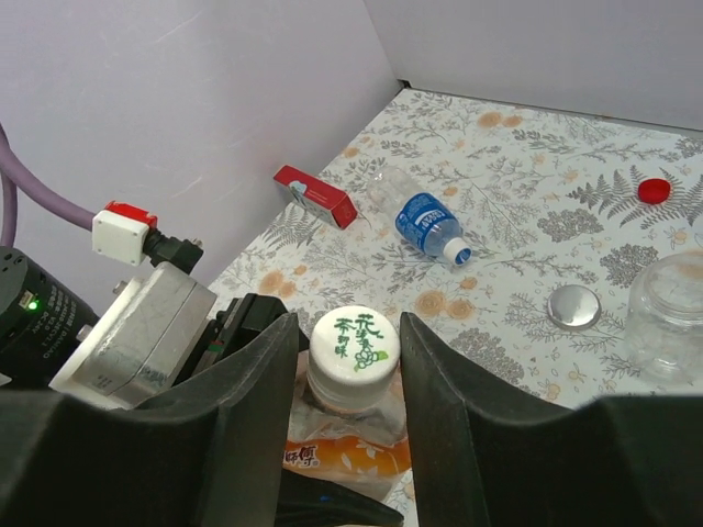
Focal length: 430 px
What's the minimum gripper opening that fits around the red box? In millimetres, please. 55 mm
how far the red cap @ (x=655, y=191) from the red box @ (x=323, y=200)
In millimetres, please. 449 mm
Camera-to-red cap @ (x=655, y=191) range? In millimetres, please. 503 mm
